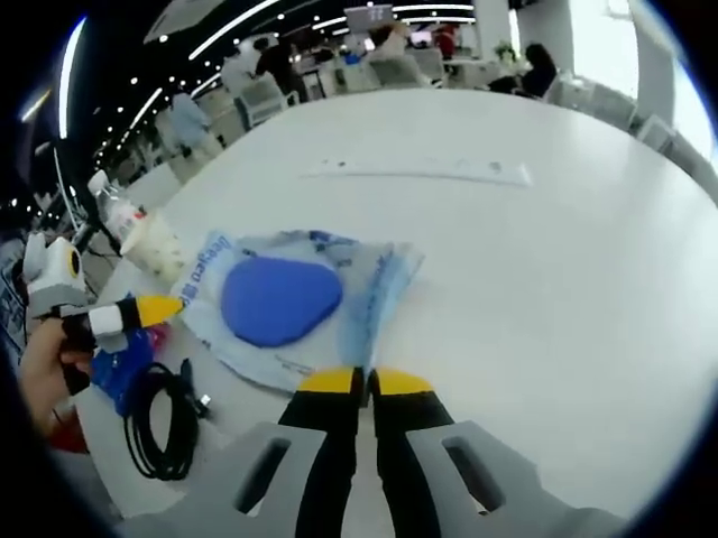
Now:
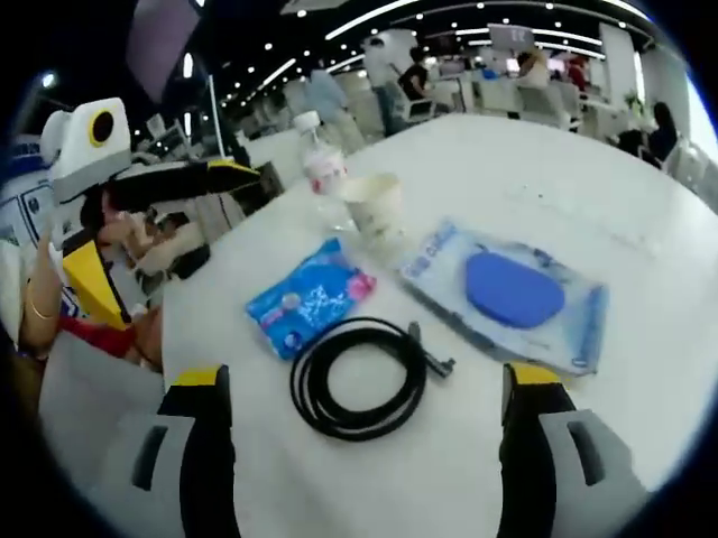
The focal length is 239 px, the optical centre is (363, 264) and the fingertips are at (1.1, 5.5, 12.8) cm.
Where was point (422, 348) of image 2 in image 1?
[191, 387]
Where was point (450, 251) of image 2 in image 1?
[214, 270]
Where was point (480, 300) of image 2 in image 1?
[233, 323]
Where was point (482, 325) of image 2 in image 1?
[235, 353]
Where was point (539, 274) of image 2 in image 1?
[308, 265]
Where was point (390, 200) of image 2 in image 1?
[152, 239]
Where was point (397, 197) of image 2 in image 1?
[162, 233]
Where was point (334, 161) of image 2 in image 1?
[125, 211]
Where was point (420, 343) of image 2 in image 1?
[190, 381]
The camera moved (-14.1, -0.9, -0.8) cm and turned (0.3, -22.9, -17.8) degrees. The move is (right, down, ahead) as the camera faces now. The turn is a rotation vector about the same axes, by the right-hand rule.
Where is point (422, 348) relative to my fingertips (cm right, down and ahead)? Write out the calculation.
Same point in image 1: (191, 387)
Lens distortion: too large to triangulate
Estimated depth ≈ 17.4 cm
Right of the camera ≈ 4.6 cm
Down from the camera ≈ 6.6 cm
From the fingertips = (right, down, depth) − fingertips = (4.6, 6.6, 17.4) − (1.1, 5.5, 12.8) = (3.5, 1.1, 4.6) cm
Between the fingers? no
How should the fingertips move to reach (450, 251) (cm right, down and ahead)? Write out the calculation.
Same point in image 1: (214, 270)
Lens distortion: too large to triangulate
Estimated depth ≈ 24.1 cm
Right of the camera ≈ 9.2 cm
Down from the camera ≈ -1.4 cm
From the fingertips = (right, down, depth) − fingertips = (9.2, -1.4, 24.1) − (1.1, 5.5, 12.8) = (8.1, -6.9, 11.3) cm
Between the fingers? no
